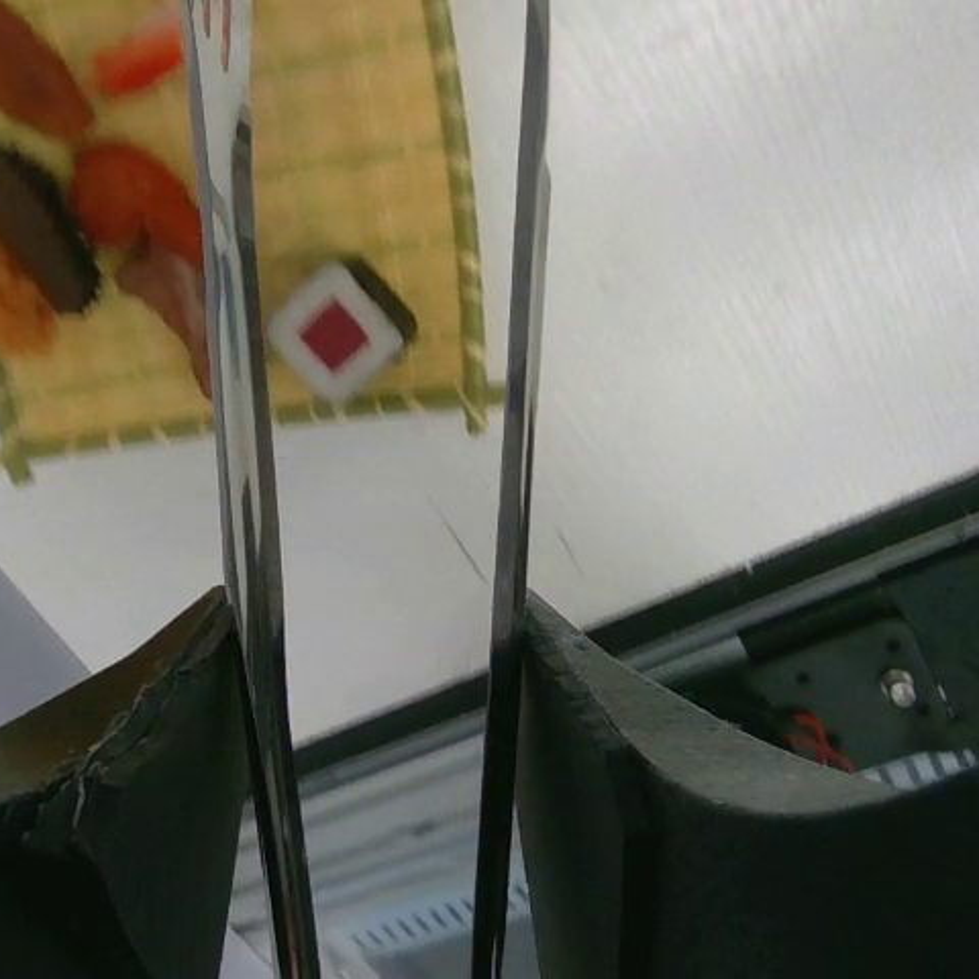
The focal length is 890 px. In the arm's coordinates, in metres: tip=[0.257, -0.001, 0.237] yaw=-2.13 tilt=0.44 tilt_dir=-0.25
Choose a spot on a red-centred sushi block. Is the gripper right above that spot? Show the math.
Red-centred sushi block: pixel (341, 327)
Where the gripper would land: (460, 310)
Error right in the picture ≈ -0.041 m
Error up in the picture ≈ -0.003 m
Picture right, in the arm's axes = (cos(yaw), sin(yaw)) = (cos(-2.13), sin(-2.13)) = (-0.531, -0.848)
Picture up, in the arm's axes = (-sin(yaw), cos(yaw)) = (0.848, -0.531)
Move = error right · picture right + error up · picture up = -0.041 · (-0.531, -0.848) + (-0.003) · (0.848, -0.531) = (0.019, 0.036) m
New position = tip + move = (0.257, -0.001) + (0.019, 0.036) = (0.276, 0.035) m
Distance to move = √(0.019² + 0.036²) = 0.041 m
Lined up (within 0.02 m)? 0.041 ≥ 0.02, so no
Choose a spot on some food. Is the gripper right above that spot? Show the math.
Food: pixel (17, 192)
Where the gripper would land: (460, 310)
Error right in the picture ≈ -0.156 m
Error up in the picture ≈ 0.042 m
Picture right, in the arm's axes = (cos(yaw), sin(yaw)) = (cos(-2.13), sin(-2.13)) = (-0.531, -0.848)
Picture up, in the arm's axes = (-sin(yaw), cos(yaw)) = (0.848, -0.531)
Move = error right · picture right + error up · picture up = -0.156 · (-0.531, -0.848) + 0.042 · (0.848, -0.531) = (0.118, 0.110) m
New position = tip + move = (0.257, -0.001) + (0.118, 0.110) = (0.375, 0.109) m
Distance to move = √(0.118² + 0.110²) = 0.161 m
Lined up (within 0.02 m)? 0.161 ≥ 0.02, so no
